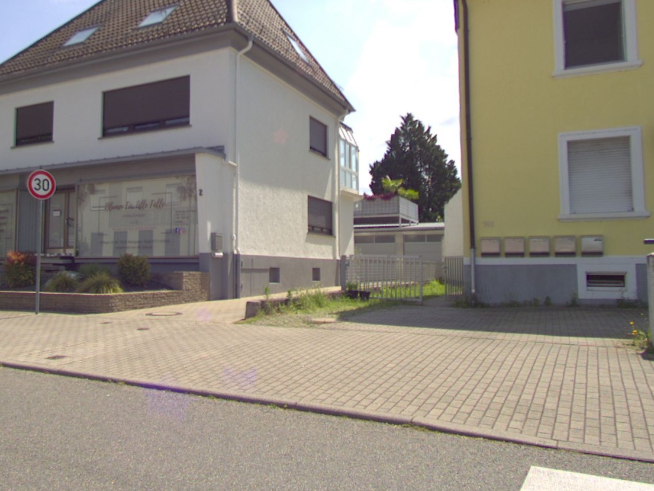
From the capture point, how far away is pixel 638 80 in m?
13.1

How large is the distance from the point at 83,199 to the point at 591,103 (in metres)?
13.7

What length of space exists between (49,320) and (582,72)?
39.5 ft

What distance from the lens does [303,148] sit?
69.4ft

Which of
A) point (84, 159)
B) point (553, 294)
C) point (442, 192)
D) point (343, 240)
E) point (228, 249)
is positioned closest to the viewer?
point (553, 294)

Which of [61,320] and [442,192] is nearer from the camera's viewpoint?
[61,320]

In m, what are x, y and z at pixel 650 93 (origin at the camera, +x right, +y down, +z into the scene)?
(6.44, -3.02, 12.98)

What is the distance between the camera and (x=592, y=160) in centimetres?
1343

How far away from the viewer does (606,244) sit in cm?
1310

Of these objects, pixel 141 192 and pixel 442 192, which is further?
pixel 442 192

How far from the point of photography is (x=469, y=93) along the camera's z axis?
1398cm

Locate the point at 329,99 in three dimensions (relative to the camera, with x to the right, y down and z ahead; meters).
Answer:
(0.07, -5.46, 22.75)

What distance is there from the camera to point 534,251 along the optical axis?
13.4 metres

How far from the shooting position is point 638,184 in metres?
13.0

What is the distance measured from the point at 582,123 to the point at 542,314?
4.30 meters

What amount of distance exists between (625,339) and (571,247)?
15.8 ft

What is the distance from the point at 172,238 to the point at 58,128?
6413 mm

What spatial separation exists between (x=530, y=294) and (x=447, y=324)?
4.10 metres

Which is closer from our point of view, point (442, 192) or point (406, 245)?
point (406, 245)

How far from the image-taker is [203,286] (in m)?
15.1

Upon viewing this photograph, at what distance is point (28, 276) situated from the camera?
1318 centimetres

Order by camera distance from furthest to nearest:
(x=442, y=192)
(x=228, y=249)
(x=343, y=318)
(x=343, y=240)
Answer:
(x=442, y=192)
(x=343, y=240)
(x=228, y=249)
(x=343, y=318)

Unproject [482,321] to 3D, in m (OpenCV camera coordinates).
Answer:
(2.57, 1.24, 10.60)
